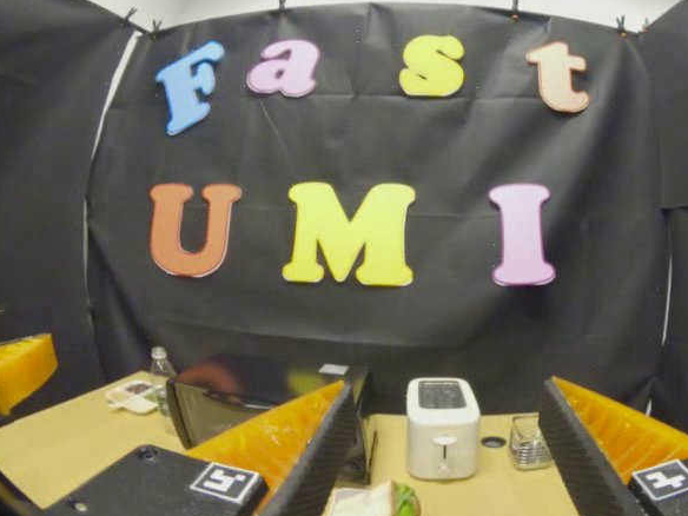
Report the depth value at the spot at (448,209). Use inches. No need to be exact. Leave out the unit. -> 38
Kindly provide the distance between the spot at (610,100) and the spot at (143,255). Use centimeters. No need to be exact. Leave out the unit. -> 155
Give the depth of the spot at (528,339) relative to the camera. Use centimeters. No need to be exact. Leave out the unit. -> 91
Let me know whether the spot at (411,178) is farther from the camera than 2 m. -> No.
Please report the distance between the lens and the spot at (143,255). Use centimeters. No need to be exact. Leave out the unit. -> 113
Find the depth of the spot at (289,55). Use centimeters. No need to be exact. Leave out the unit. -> 106
